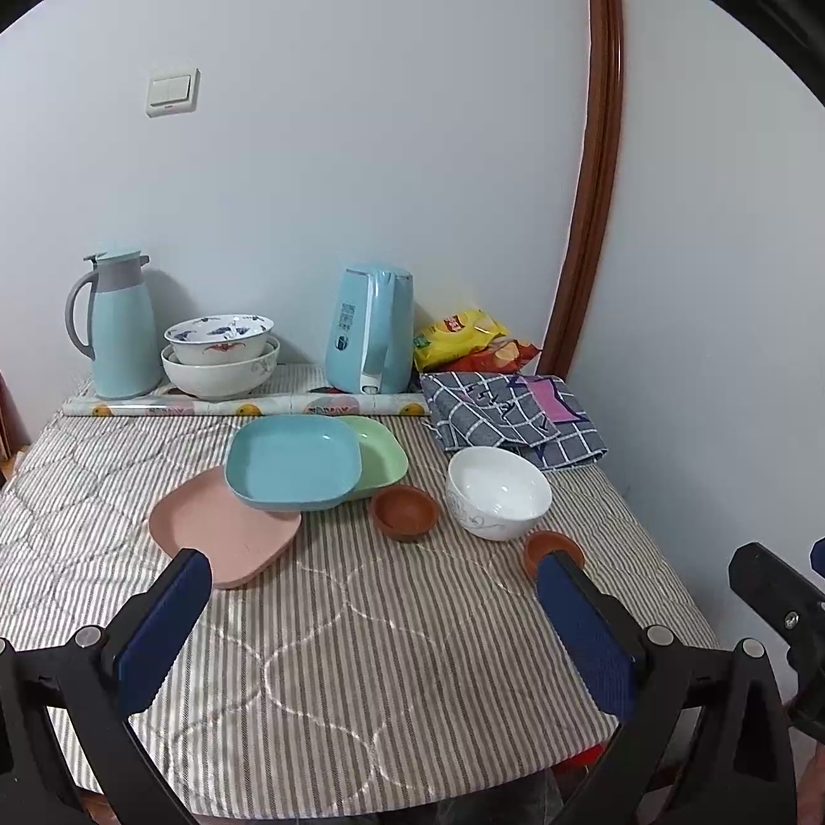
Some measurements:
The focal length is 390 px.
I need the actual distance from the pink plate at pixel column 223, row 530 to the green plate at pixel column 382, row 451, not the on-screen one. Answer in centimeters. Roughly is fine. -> approximately 23cm
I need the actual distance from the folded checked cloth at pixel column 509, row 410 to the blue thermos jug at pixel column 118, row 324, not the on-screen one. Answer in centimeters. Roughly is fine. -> approximately 62cm
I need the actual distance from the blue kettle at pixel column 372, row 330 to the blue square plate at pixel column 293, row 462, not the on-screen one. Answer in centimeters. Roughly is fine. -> approximately 21cm
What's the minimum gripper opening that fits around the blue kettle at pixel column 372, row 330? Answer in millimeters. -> approximately 132mm
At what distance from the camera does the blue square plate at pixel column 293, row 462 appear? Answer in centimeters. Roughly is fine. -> approximately 43cm
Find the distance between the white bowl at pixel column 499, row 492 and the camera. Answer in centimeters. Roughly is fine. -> approximately 45cm
